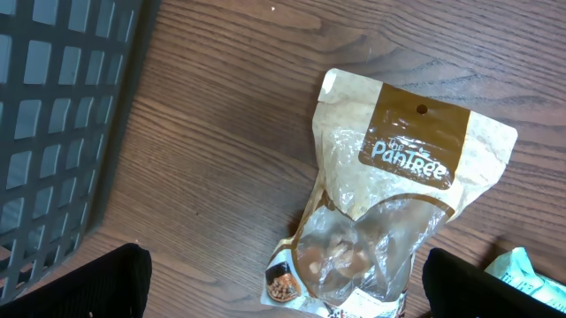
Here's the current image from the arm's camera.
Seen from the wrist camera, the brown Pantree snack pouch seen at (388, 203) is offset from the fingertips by 8.4 cm right.
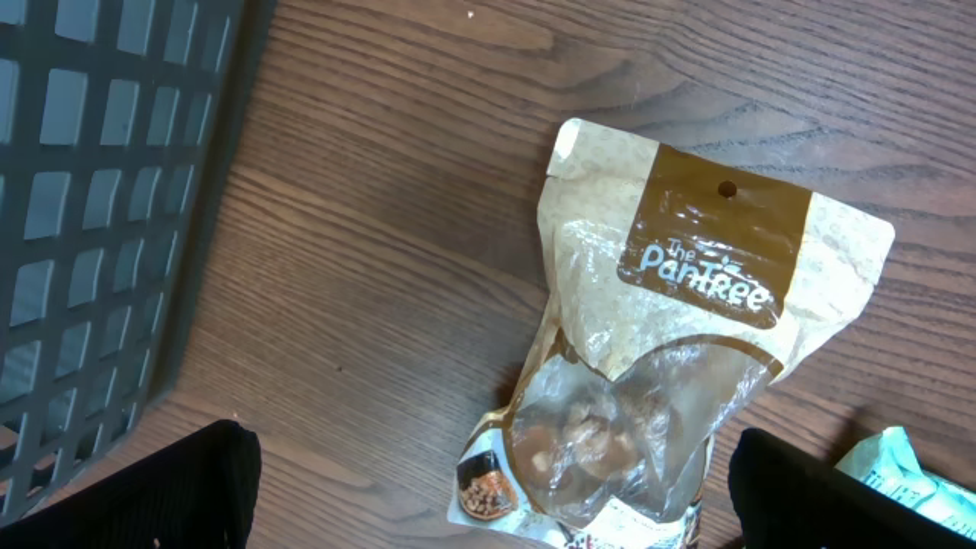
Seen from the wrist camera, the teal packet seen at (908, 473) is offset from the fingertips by 19.0 cm right.
